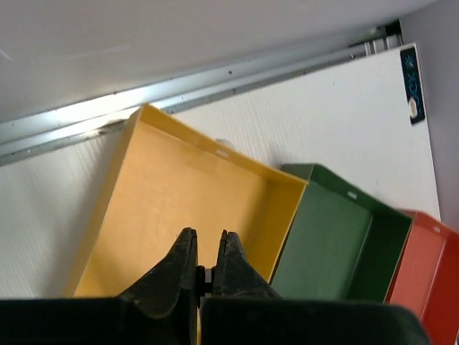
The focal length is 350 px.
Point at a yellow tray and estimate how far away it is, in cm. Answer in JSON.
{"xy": [173, 180], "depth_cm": 36.3}
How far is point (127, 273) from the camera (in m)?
0.350
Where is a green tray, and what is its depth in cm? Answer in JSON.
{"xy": [346, 238], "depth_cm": 48.3}
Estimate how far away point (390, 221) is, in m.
0.478
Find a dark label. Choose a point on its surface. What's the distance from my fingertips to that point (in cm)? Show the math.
Where the fingertips would meet: pixel (212, 239), depth ~ 14.9 cm
Dark label: pixel (408, 56), depth ~ 50.4 cm
Ahead = object depth - fingertip depth = 50.4 - 14.9 = 35.5 cm
Right of the fingertips ~ 27.0 cm
Down from the fingertips ~ -22.3 cm
Straight-line distance = sqrt(ahead**2 + right**2 + down**2) = sqrt(35.5**2 + 27.0**2 + (-22.3)**2) = 49.9 cm
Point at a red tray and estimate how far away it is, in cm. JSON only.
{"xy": [432, 285], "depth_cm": 58.2}
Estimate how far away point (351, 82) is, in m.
0.461
